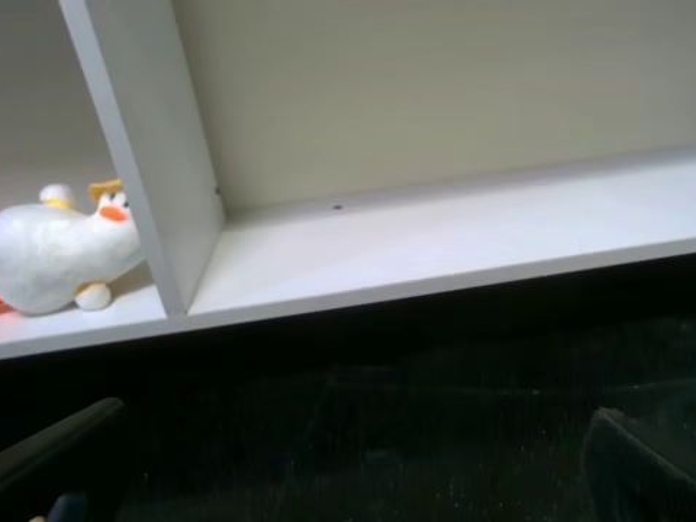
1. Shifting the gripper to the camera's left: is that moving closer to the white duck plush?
yes
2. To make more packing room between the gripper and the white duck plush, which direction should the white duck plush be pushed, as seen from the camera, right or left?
left
